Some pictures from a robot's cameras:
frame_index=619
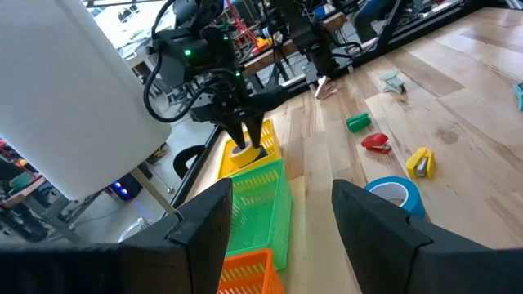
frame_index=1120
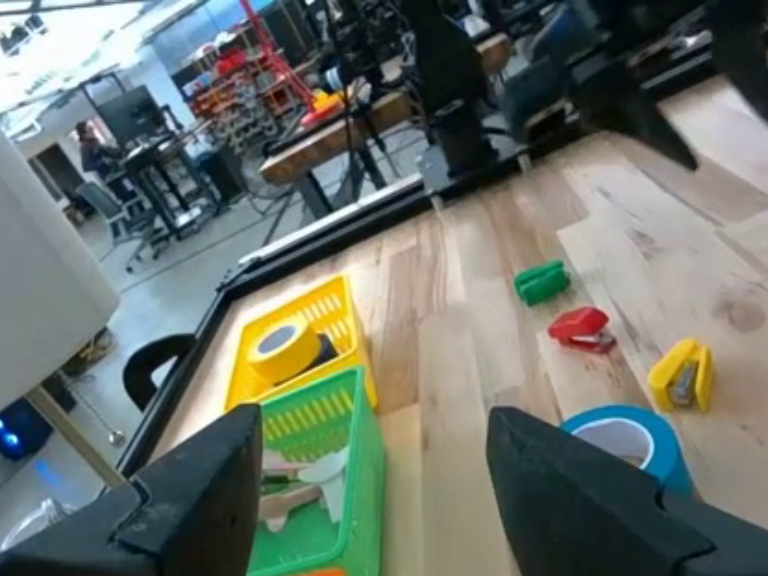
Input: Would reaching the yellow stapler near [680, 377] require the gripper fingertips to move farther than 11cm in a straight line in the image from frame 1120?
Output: Yes
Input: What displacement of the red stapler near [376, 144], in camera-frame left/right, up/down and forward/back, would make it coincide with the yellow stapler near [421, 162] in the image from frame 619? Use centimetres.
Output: 2.5 to the right / 2.1 down / 6.5 back
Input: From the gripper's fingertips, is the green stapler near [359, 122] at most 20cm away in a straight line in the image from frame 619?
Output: No
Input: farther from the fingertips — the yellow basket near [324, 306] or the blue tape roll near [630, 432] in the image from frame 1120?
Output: yellow basket
